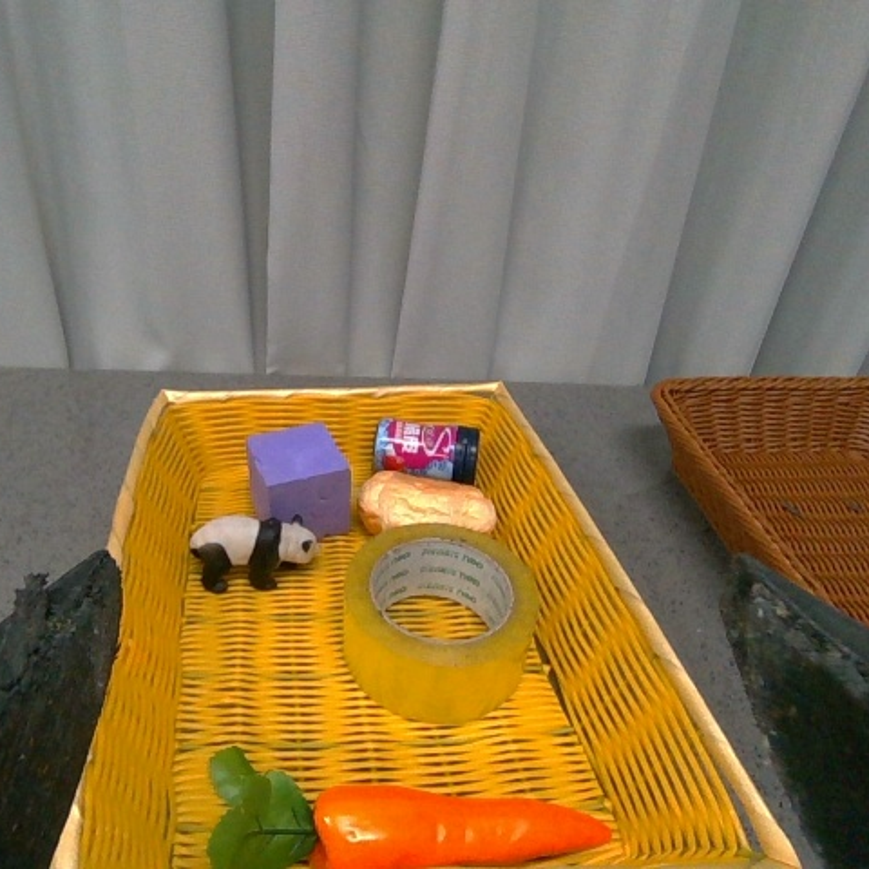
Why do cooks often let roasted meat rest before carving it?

Resting helps the meat hold on to its juices when it is cut.

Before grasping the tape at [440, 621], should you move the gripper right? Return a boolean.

true

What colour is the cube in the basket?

The cube is purple.

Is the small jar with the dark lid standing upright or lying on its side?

It is lying on its side.

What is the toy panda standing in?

The toy panda is standing in the yellow woven basket.

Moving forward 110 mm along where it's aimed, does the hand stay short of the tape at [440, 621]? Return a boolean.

true

